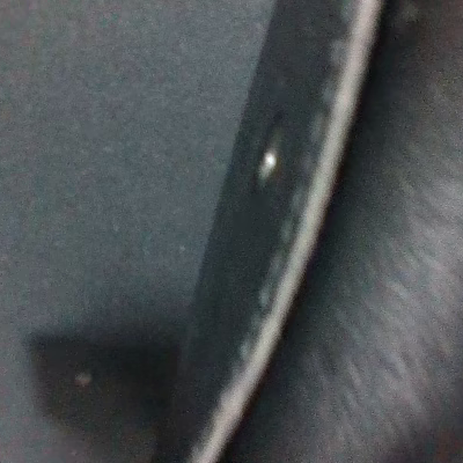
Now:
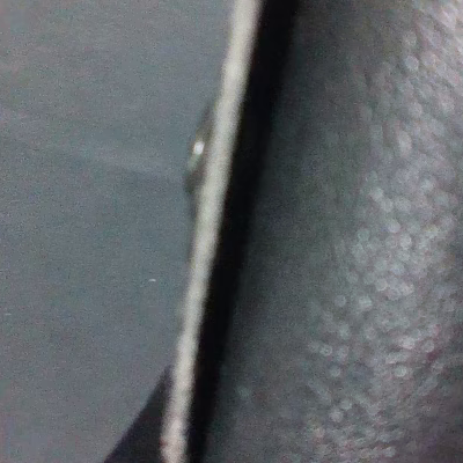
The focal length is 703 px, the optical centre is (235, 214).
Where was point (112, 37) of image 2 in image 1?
out of view
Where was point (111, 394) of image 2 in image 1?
out of view
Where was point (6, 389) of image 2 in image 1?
out of view
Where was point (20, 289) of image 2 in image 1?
out of view
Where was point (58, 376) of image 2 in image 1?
out of view
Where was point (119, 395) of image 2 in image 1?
out of view
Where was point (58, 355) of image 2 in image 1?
out of view
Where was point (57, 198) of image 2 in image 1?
out of view
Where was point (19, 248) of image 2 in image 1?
out of view
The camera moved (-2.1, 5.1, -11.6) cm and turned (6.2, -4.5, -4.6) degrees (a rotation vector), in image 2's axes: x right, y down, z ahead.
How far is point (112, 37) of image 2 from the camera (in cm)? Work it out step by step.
In image 1: out of view, so can't triangulate
Estimated depth ≈ 24.6 cm
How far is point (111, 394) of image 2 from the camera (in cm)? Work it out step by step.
In image 1: out of view, so can't triangulate
Estimated depth ≈ 29.6 cm
